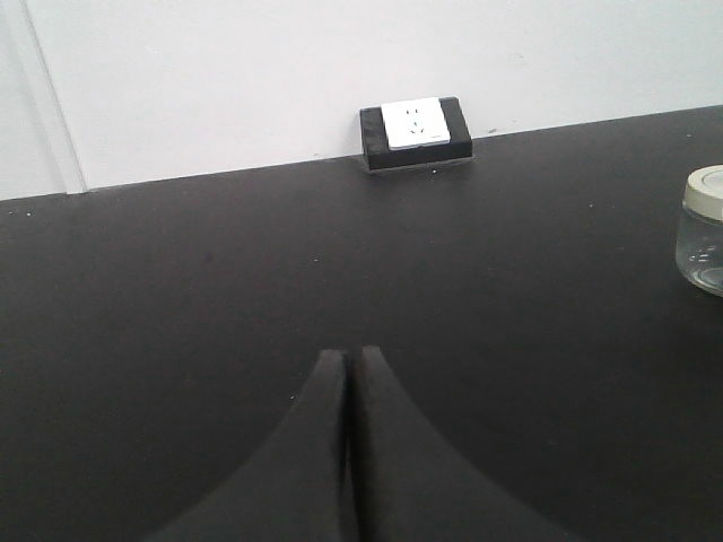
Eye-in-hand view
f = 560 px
> What's the spacing between the jaw tips and the cream-white lid near x=704, y=191?
Approximately 14.7 inches
